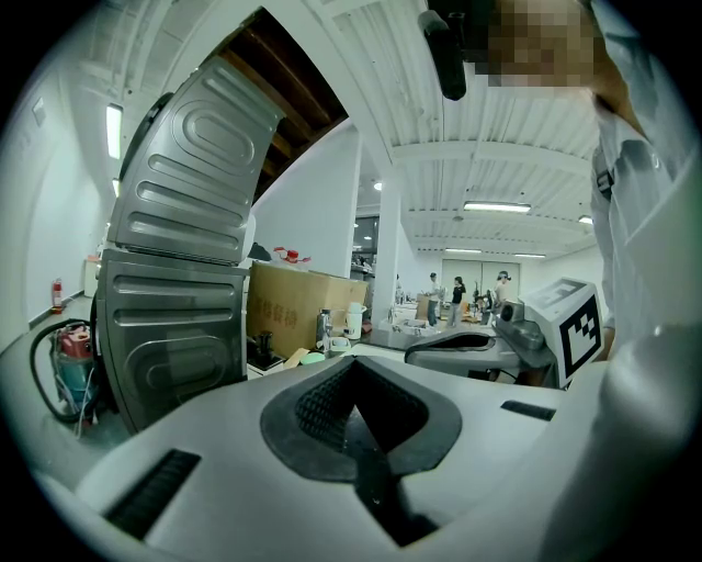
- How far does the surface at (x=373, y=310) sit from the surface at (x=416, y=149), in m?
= 2.113
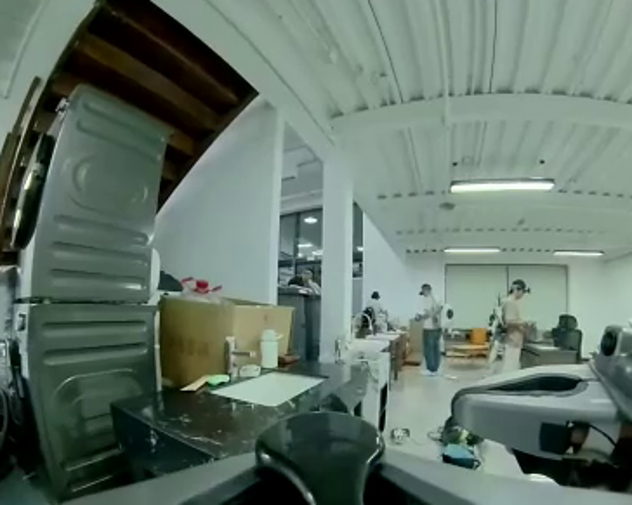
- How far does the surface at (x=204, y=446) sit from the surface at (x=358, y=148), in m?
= 3.165
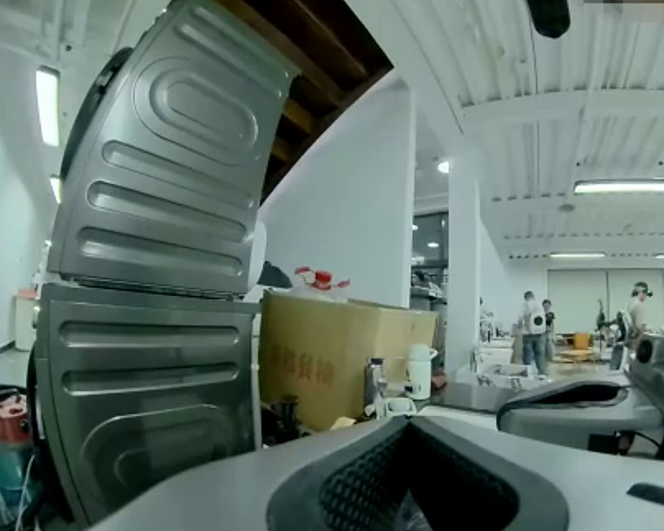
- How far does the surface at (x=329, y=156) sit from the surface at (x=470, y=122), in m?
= 1.228
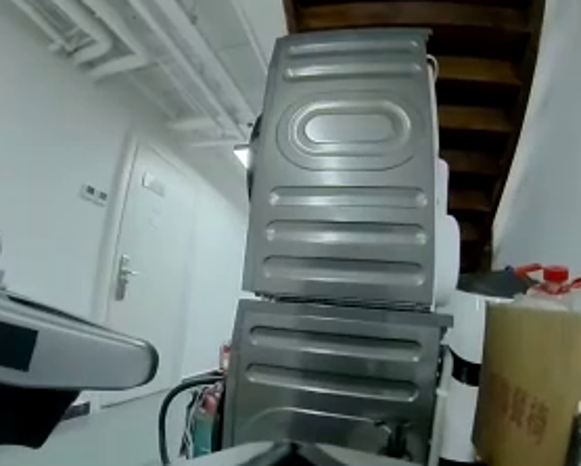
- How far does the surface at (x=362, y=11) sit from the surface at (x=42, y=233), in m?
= 2.137
